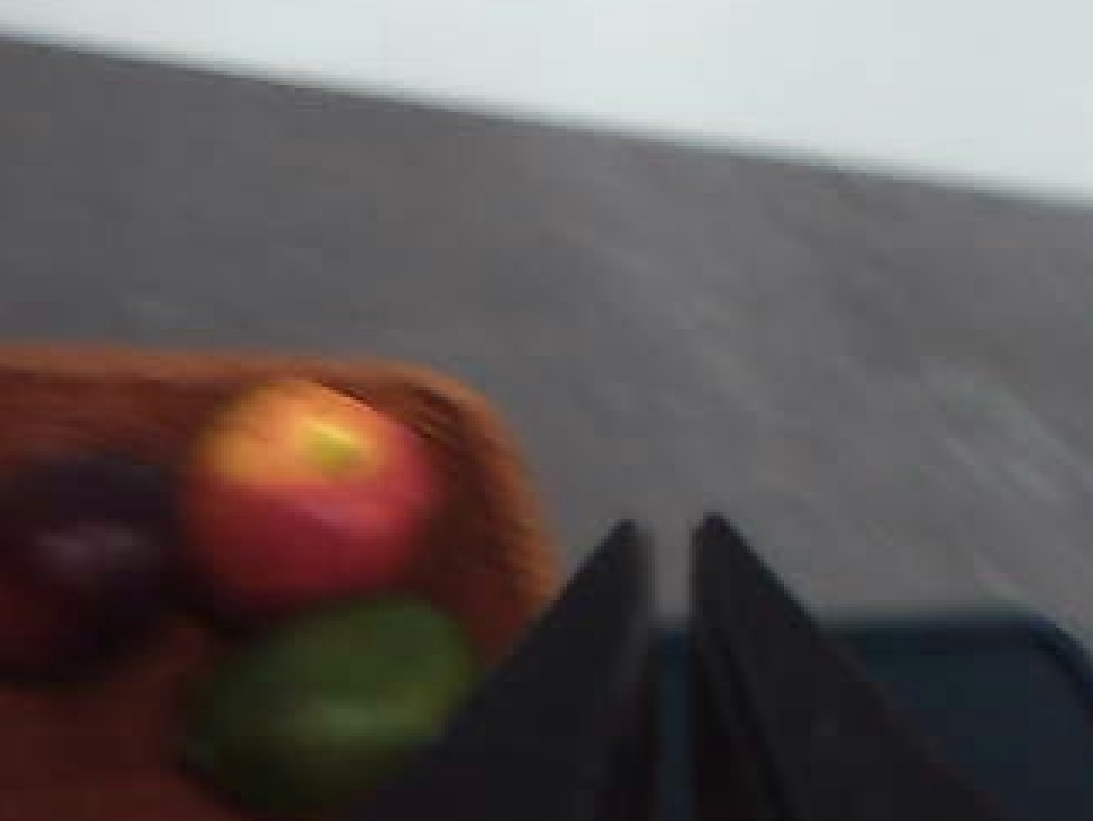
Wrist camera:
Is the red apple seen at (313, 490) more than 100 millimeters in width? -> no
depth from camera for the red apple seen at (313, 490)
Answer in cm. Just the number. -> 44.4
